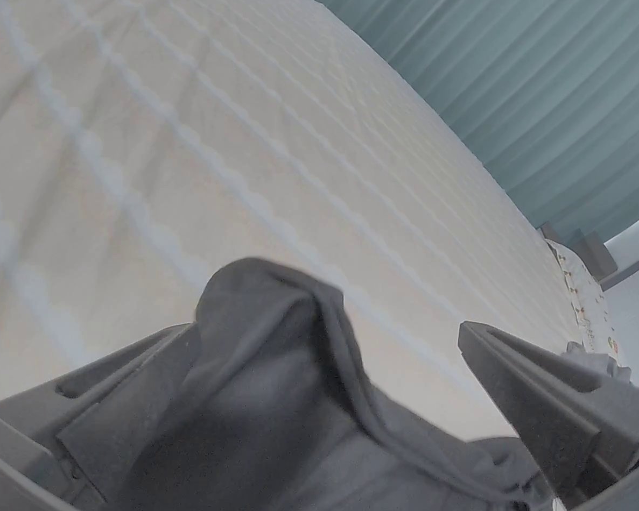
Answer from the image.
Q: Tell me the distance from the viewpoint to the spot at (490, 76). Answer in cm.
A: 99.4 centimetres
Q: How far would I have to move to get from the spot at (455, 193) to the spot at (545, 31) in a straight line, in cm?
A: 111.9 centimetres
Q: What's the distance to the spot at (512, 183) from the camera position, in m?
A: 1.266 metres
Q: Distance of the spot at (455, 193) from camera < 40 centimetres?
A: no
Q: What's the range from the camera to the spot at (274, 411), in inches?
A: 6.0 inches
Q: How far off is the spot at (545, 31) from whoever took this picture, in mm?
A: 751 millimetres
